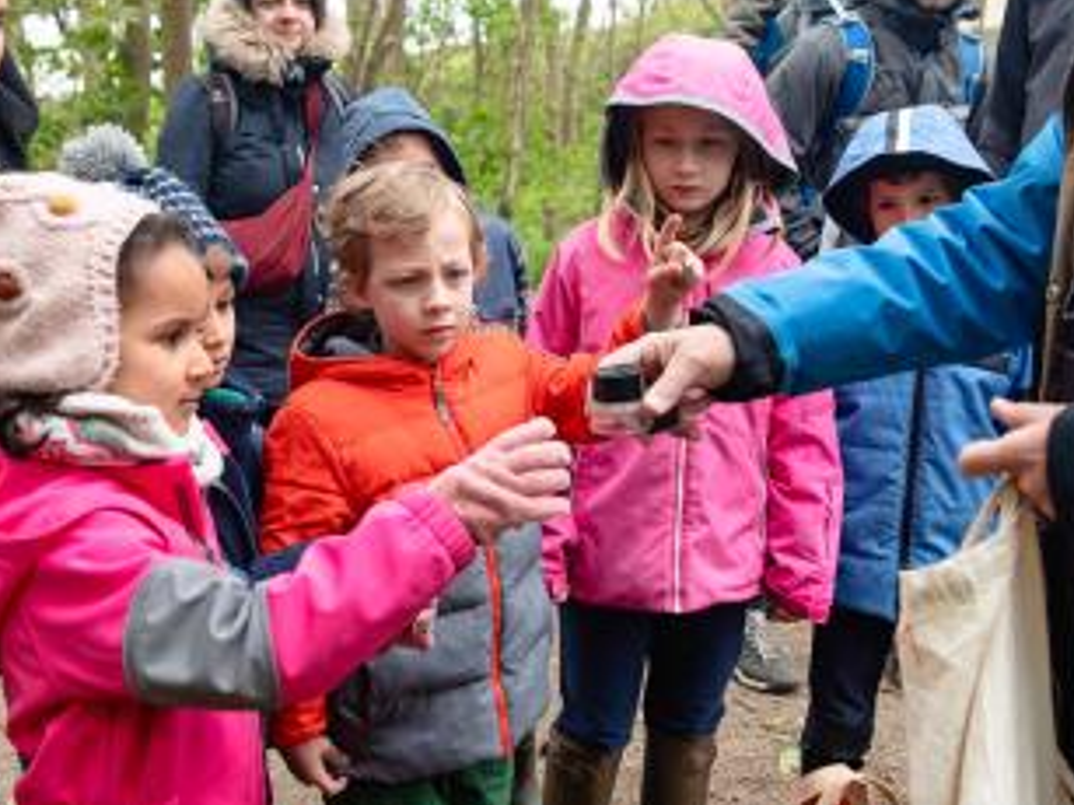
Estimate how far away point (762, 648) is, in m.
5.055
